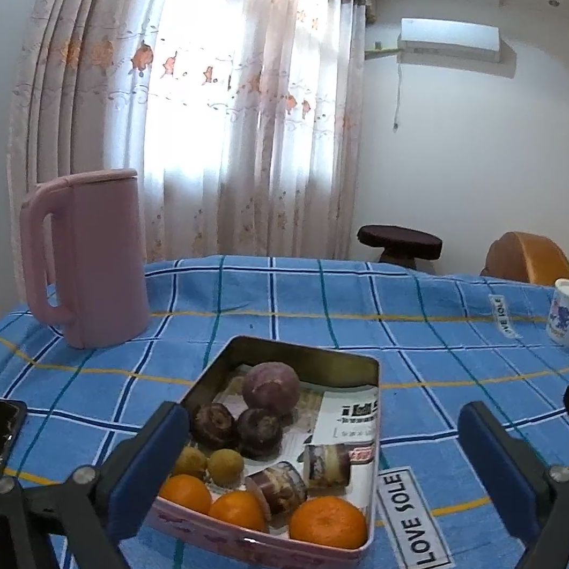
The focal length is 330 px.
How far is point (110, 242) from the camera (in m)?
0.325
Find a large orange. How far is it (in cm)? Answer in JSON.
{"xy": [327, 523], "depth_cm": 15.8}
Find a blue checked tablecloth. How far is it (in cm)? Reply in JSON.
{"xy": [438, 351], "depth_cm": 41.9}
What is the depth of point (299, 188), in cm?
190.4
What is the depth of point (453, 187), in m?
2.343
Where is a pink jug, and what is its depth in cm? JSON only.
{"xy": [87, 258], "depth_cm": 30.8}
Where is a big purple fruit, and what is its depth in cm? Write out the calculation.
Pixel: (272, 384)
Edges: (243, 375), (298, 399)
Size in the image = √((298 - 243)² + (399 - 375)²) = 60 px
Real size ≈ 5.1 cm
Depth = focal length · real size / size in the image = 330 · 5.1 / 60 = 28.0 cm
